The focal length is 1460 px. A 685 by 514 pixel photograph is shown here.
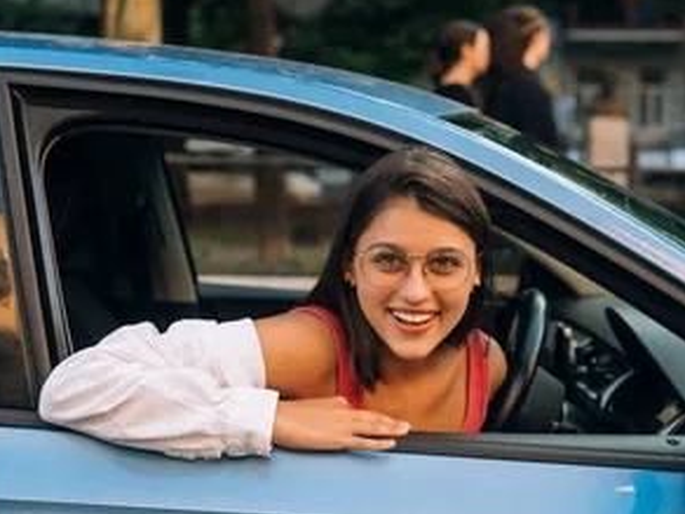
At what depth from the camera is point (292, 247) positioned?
30.0 ft

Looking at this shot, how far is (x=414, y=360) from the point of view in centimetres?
242

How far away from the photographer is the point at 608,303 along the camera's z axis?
3.87 m

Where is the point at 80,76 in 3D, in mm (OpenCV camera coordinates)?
(-411, -284, 2317)

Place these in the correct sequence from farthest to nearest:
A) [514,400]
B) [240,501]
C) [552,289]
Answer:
1. [552,289]
2. [514,400]
3. [240,501]

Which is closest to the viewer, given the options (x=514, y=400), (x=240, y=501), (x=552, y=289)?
(x=240, y=501)

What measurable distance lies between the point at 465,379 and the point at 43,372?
2.45 ft

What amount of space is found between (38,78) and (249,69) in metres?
0.34

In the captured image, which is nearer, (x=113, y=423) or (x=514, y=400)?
(x=113, y=423)

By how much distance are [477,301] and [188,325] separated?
20.3 inches

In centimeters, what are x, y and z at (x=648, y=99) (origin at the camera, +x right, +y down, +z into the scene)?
(1001, -514, 4770)

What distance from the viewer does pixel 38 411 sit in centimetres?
213

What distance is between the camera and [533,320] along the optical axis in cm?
289

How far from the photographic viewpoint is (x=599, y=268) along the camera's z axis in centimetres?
226

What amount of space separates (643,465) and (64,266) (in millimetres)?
1345

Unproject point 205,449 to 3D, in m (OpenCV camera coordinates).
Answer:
(-0.20, 0.28, 2.10)

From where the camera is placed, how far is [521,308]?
3.05 m

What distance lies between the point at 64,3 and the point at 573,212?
2976 centimetres

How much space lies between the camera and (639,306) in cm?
226

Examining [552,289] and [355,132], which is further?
[552,289]

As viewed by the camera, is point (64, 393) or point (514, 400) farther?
point (514, 400)

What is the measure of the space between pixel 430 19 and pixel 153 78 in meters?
19.7

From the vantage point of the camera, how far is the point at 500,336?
315 centimetres
